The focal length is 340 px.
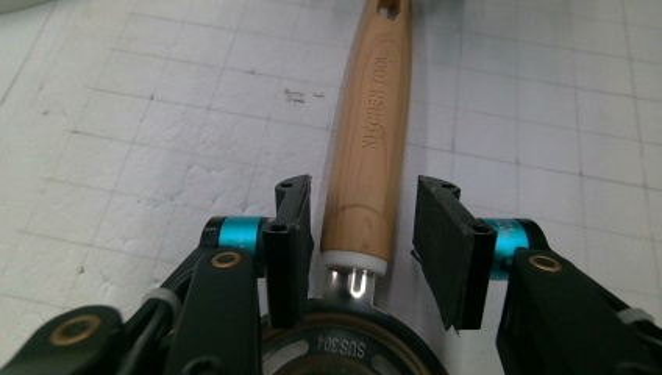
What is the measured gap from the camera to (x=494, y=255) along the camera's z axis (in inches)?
2.93

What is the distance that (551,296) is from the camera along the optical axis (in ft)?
0.19

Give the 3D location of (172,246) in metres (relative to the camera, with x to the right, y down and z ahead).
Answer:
(-0.054, 0.020, 0.114)

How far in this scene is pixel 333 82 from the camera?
0.14 m

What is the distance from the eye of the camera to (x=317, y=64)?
13.9 centimetres

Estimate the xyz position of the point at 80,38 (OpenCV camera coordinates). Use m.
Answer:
(-0.106, -0.063, 0.142)

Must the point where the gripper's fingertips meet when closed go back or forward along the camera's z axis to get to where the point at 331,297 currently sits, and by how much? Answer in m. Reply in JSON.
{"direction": "back", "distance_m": 0.018}

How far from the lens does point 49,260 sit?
0.11 meters

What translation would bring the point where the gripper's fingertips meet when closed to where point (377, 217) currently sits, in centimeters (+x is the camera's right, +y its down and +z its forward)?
(0.4, 0.1, -1.5)

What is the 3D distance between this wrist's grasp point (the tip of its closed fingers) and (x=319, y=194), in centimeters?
1.7

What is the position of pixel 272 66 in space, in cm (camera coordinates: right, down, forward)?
(-2.4, -4.9, 13.9)

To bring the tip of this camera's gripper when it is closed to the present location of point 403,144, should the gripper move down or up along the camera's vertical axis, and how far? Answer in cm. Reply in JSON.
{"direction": "up", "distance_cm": 2.2}

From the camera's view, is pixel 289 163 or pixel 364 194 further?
pixel 289 163

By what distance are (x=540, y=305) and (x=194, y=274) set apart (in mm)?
61

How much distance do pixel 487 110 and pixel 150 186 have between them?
0.13 m

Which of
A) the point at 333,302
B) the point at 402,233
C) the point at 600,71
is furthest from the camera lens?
the point at 600,71

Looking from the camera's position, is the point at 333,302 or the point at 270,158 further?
the point at 270,158

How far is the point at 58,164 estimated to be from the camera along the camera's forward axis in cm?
12.3

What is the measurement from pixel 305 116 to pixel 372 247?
61 mm

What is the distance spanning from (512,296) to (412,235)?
1.96 inches

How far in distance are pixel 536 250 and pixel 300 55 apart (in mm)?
112

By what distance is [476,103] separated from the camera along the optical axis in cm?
13.5

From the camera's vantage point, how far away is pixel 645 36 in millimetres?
148

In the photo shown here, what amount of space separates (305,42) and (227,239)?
0.10 m

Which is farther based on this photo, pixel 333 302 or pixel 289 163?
pixel 289 163

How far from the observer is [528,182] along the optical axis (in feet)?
0.41

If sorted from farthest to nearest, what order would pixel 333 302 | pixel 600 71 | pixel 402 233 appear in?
1. pixel 600 71
2. pixel 402 233
3. pixel 333 302
